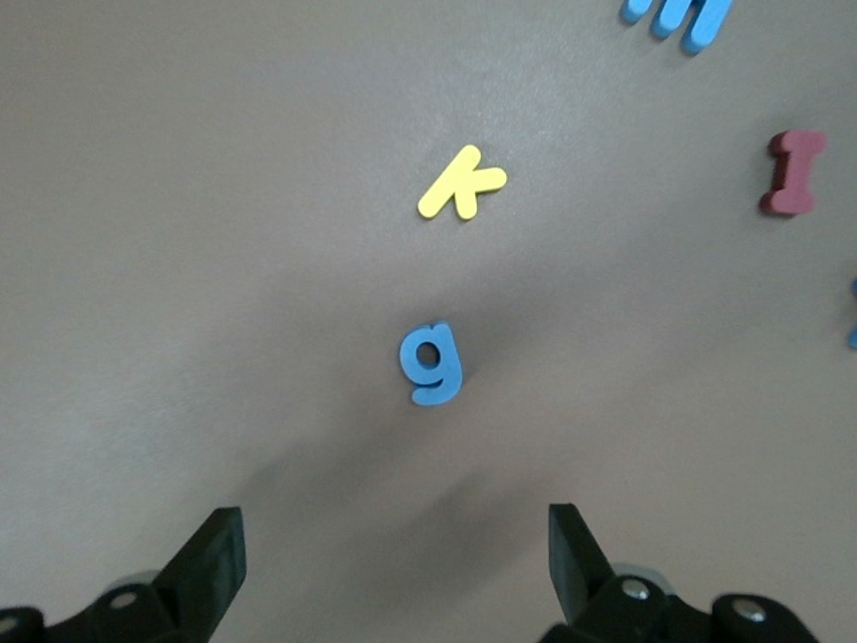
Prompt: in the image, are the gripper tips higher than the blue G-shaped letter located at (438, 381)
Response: No.

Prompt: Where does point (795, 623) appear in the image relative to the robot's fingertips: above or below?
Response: In the image, point (795, 623) is below the robot's fingertips.

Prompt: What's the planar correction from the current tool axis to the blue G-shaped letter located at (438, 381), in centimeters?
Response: It's 1.4 centimeters to the right and 2.9 centimeters up.

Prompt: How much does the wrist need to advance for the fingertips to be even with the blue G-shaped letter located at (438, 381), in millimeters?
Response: 59 millimeters forward.

